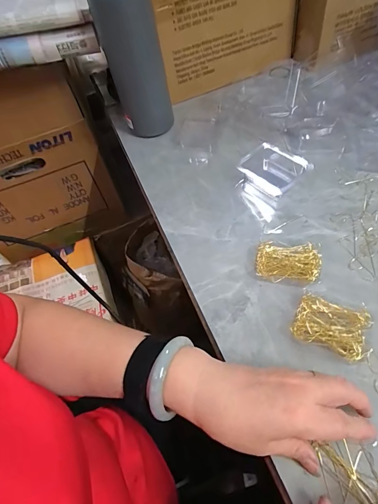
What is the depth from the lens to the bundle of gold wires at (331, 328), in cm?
32.4
